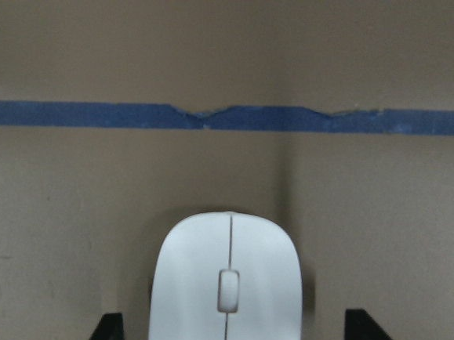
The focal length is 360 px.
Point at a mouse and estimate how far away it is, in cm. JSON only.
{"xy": [227, 313], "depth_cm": 13.4}
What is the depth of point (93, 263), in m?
0.155
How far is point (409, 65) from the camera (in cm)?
14.4
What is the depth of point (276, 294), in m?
0.136
